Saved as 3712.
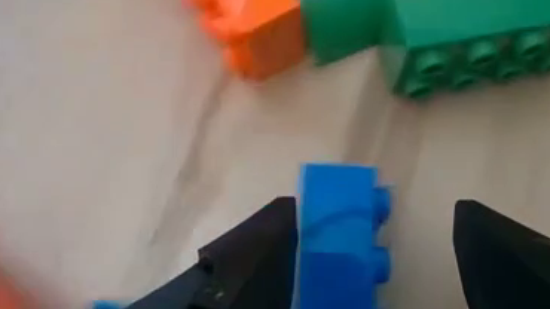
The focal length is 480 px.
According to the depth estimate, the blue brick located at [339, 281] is 12 centimetres from the camera.
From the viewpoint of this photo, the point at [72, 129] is 17 centimetres away.
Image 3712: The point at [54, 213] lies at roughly 16 centimetres from the camera.
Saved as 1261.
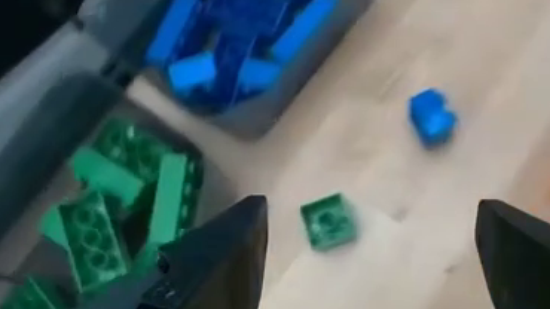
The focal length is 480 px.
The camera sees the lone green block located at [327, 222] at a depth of 35 centimetres.
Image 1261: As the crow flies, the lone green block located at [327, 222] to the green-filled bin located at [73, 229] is 18 centimetres.
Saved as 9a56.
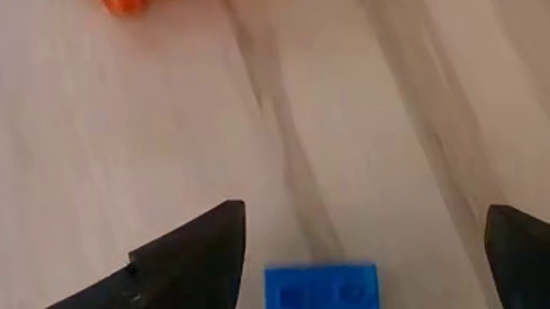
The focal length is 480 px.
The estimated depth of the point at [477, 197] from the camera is 15 centimetres.
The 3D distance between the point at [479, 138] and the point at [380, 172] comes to 4 centimetres.
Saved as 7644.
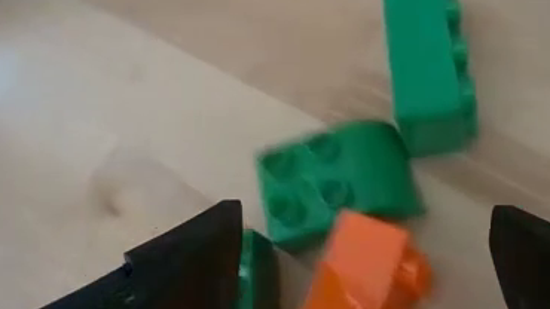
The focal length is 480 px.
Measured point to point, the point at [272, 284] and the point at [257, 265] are 1 centimetre apart.
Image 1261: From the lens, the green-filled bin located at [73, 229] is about 35 centimetres away.
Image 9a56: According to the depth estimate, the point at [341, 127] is 16 centimetres from the camera.
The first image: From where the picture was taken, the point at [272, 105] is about 16 centimetres away.
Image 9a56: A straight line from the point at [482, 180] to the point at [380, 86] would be 5 centimetres long.
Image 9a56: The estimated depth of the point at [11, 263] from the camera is 16 centimetres.
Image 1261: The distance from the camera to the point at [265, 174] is 38 centimetres.
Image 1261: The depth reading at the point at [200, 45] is 40 centimetres.
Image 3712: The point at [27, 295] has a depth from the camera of 15 centimetres.
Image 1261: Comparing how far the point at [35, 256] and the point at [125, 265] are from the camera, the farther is the point at [35, 256].
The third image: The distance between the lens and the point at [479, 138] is 16 centimetres.
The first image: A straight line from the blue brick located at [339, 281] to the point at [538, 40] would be 9 centimetres long.
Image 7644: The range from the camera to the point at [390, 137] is 15 centimetres.
